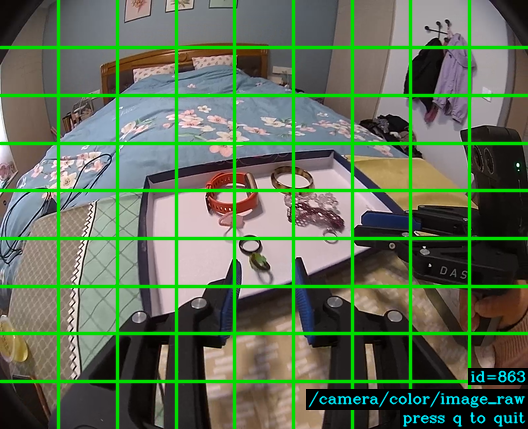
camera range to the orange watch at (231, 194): 26 cm
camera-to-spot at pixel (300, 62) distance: 193 cm
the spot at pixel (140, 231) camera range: 17 cm
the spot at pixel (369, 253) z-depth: 19 cm
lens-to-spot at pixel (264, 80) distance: 163 cm
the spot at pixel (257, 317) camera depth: 15 cm
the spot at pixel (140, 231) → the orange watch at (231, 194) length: 13 cm
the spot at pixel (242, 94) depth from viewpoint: 113 cm
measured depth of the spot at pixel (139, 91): 118 cm
